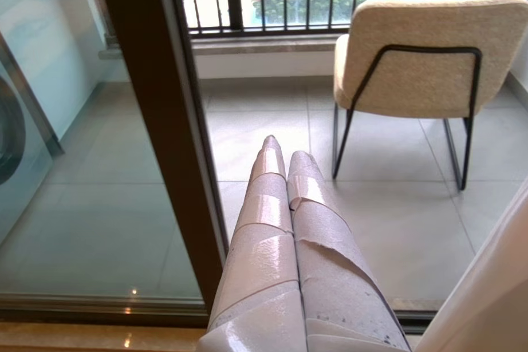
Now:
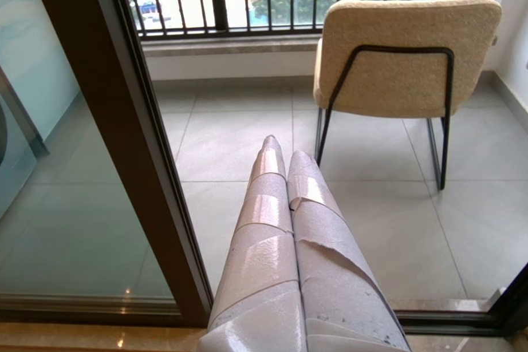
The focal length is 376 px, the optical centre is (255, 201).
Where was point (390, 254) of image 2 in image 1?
[412, 255]
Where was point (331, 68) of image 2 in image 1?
[356, 67]
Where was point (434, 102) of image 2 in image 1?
[458, 102]
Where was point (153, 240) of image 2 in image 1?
[188, 240]
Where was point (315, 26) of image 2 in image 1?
[330, 26]
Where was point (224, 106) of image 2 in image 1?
[239, 106]
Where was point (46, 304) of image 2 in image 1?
[70, 305]
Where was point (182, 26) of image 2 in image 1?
[197, 26]
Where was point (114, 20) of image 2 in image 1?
[173, 16]
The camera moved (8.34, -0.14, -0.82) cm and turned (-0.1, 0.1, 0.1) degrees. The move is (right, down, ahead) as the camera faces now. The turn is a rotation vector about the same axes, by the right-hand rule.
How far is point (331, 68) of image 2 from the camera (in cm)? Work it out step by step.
In image 1: (356, 67)
Lens distortion: small
With the camera's turn undone = (356, 67) rotated by (0.1, -0.1, -0.1) degrees = (355, 66)
Disparity in x = 355 - 331 = 24 px
Pixels from centre = 355 - 255 = 100 px
Depth = (focal length · move right - pixels from centre · move ahead) / disparity = (376 · 8.34 - 100 · (-0.82)) / 24 = (3135.84 - (-82)) / 24 = 3217.84 / 24 = 134.1 cm
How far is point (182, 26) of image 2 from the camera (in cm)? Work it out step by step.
In image 1: (197, 26)
Lens distortion: small
With the camera's turn undone = (197, 26) rotated by (0.1, -0.1, -0.1) degrees = (196, 25)
Disparity in x = 196 - 182 = 14 px
Pixels from centre = 196 - 255 = -59 px
Depth = (focal length · move right - pixels from centre · move ahead) / disparity = (376 · 8.34 - (-59) · (-0.82)) / 14 = (3135.84 - 48.38) / 14 = 3087.46 / 14 = 220.5 cm
